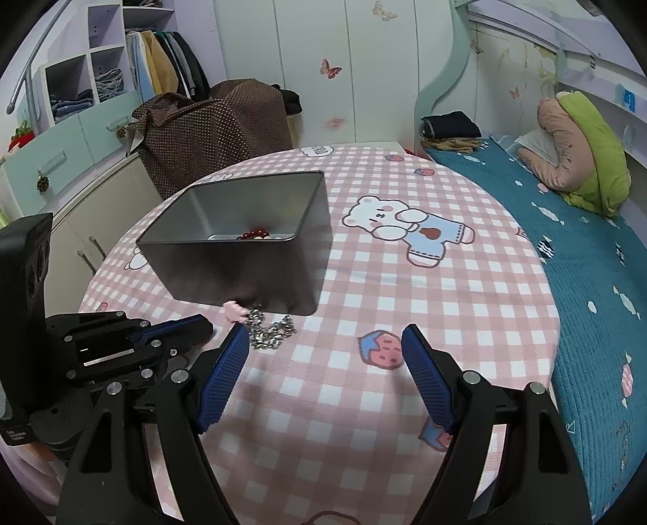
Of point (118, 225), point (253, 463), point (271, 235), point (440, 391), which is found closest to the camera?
point (440, 391)

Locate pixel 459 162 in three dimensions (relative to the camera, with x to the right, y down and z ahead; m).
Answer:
(0.658, -0.487, 1.006)

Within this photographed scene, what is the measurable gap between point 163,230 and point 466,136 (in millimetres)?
1421

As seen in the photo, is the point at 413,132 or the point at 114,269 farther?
the point at 413,132

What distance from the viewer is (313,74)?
114.6 cm

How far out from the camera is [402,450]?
10.0 centimetres

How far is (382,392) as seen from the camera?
12.8 cm

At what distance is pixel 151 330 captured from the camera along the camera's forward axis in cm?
13.0

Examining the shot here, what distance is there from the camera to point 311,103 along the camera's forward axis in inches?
50.23

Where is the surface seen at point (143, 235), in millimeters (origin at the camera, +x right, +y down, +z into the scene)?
(-151, -23, 169)

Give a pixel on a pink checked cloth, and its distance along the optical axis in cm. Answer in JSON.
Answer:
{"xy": [404, 303], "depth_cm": 17.3}

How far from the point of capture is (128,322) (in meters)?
0.132

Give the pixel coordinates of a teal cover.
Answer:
(586, 263)

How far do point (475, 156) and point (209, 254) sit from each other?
1364mm

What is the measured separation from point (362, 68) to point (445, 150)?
0.673 metres

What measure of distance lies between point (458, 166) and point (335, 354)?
3.746 feet

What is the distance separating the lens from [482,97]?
3.493ft

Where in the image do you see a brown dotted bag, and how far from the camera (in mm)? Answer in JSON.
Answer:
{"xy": [210, 133], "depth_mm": 706}

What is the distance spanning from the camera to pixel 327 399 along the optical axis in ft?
0.427

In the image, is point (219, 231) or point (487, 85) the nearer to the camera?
point (219, 231)
